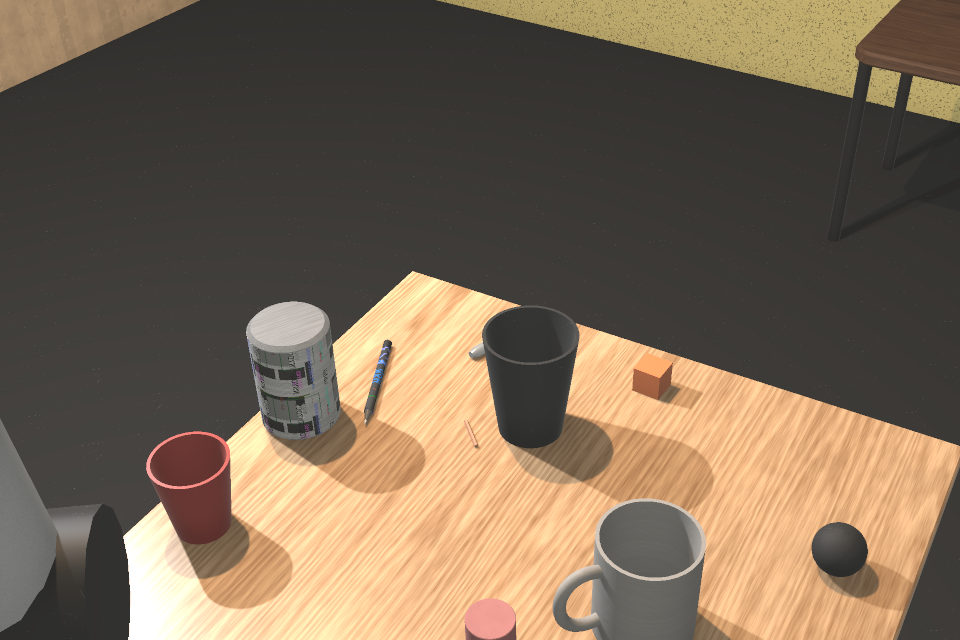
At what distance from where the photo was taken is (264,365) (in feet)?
3.355

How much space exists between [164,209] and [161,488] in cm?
201.0

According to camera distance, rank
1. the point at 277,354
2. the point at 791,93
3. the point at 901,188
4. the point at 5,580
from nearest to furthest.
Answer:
the point at 5,580 < the point at 277,354 < the point at 901,188 < the point at 791,93

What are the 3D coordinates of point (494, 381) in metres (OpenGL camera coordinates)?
(0.013, -0.054, -1.023)

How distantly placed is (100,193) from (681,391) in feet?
7.051

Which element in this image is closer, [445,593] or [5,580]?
[5,580]

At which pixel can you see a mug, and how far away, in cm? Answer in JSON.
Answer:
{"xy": [644, 552], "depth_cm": 90.5}

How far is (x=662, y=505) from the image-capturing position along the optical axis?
2.856 feet

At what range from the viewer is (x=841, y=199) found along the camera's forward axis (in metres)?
2.577

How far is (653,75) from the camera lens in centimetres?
336.0

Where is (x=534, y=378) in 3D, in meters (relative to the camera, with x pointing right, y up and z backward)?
(0.047, -0.050, -0.994)

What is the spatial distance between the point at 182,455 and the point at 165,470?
0.061 feet

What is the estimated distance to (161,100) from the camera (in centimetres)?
330.9

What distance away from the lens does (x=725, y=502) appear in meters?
0.998

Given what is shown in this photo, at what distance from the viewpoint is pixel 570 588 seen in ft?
2.731

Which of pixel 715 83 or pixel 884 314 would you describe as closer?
pixel 884 314

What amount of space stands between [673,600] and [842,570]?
167 mm

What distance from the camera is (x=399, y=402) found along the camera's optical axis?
111.3 cm
